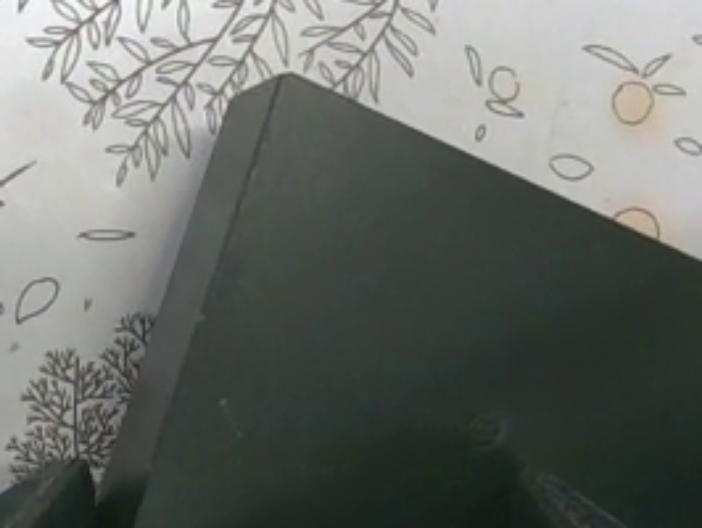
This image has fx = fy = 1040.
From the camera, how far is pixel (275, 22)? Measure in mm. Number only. 176
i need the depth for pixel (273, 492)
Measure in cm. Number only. 14
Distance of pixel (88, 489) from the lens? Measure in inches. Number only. 5
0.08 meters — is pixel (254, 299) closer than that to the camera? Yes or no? No.
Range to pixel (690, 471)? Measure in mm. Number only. 167
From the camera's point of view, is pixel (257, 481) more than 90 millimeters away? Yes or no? Yes.
